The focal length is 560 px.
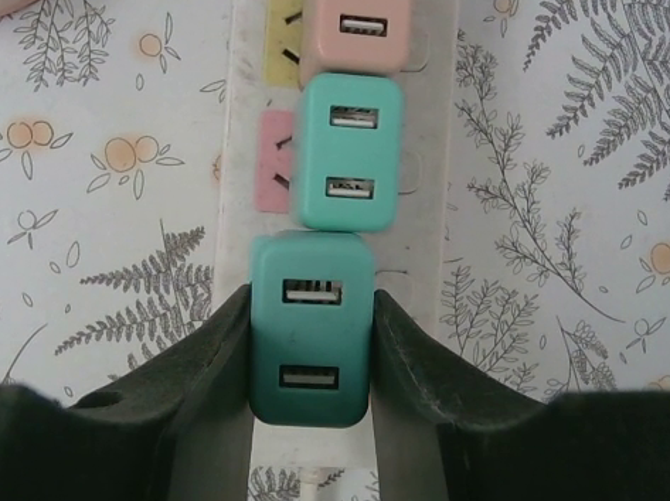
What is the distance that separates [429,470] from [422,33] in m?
0.155

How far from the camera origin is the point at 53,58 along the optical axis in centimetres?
20.0

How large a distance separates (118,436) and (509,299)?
202 mm

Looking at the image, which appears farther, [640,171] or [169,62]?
[640,171]

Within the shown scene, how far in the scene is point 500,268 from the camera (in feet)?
0.747

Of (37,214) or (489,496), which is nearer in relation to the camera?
(489,496)

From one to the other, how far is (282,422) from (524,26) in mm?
186

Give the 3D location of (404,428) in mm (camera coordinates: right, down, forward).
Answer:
(11, 28, 91)

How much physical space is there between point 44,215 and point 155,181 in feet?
0.139

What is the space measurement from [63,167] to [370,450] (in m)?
0.150

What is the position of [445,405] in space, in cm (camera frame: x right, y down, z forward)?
(1.5, 2.0, 7.4)

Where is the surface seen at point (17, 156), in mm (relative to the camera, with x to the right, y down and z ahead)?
(-117, -35, 201)

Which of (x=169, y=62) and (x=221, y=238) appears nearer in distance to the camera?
(x=221, y=238)

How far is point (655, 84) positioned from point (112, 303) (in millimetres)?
237

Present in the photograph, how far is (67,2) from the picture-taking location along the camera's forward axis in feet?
0.656

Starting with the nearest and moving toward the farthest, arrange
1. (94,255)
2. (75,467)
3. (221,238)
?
1. (75,467)
2. (221,238)
3. (94,255)

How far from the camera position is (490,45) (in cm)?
22.3

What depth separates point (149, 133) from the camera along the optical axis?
0.678 feet

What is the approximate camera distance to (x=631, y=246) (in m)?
0.235

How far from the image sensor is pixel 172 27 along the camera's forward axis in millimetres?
206

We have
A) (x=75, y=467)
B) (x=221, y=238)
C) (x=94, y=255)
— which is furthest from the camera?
(x=94, y=255)

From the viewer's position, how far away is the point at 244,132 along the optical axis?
17.8cm

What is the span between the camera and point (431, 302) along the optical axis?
19.6 cm
